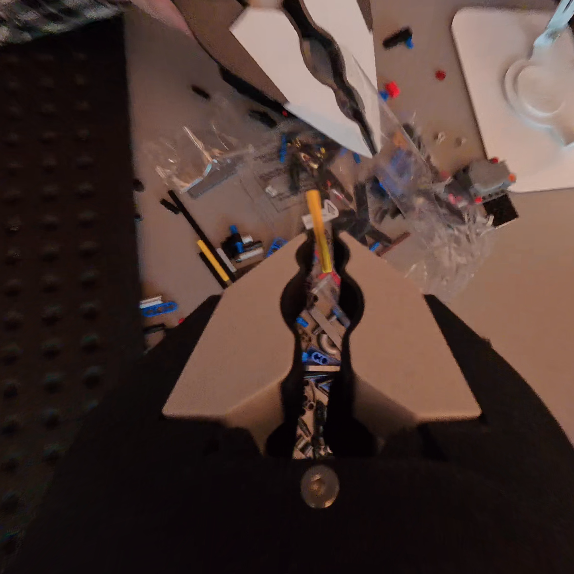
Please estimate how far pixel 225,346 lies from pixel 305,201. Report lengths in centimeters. 22.7
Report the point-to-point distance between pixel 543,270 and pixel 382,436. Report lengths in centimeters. 33.6
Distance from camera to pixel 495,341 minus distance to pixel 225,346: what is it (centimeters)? 20.4
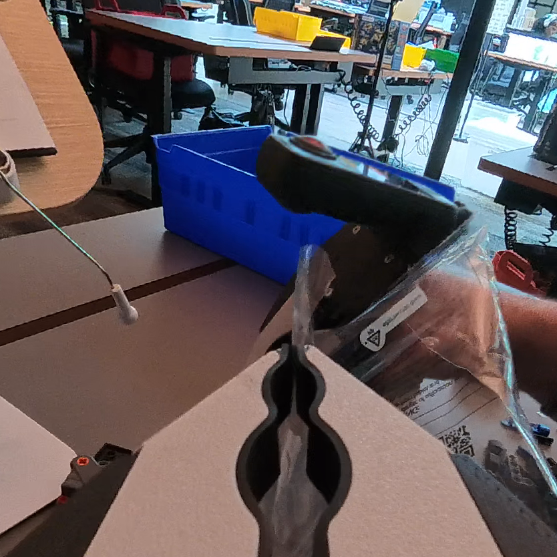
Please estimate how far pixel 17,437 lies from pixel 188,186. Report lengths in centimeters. 36.9
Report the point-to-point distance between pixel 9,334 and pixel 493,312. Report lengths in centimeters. 38.5
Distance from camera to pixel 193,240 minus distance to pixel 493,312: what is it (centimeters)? 47.7
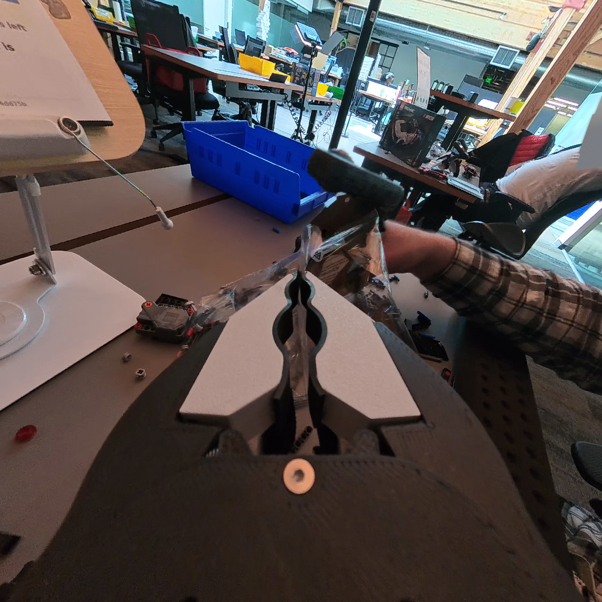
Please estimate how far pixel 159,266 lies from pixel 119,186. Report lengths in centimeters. 25.2
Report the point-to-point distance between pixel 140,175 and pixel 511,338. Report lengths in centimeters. 72.2
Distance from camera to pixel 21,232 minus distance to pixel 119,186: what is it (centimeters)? -13.9
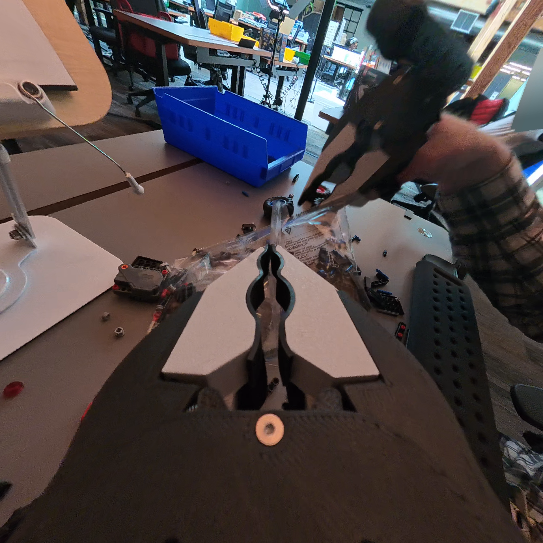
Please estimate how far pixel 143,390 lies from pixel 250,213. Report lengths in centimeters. 39.7
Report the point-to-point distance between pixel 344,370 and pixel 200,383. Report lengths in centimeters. 4.0
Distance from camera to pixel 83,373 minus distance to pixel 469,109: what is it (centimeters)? -181.3
